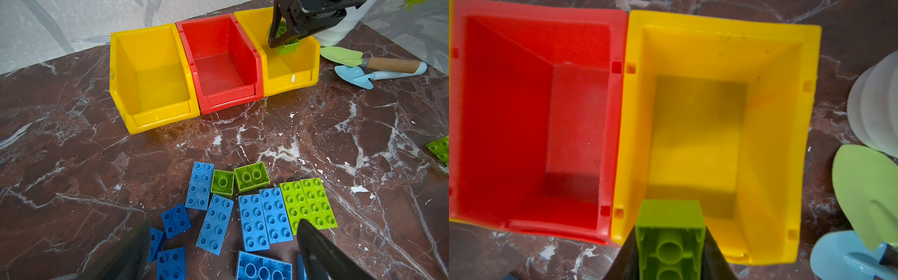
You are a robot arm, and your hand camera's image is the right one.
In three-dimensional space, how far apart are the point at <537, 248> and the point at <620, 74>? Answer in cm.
Around 22.8cm
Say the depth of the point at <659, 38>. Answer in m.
Around 0.107m
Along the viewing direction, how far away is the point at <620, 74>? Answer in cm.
Around 10.3cm
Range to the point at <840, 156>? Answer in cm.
Around 16.9cm
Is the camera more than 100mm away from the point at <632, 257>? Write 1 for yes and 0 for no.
0
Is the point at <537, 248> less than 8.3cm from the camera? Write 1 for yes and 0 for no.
0
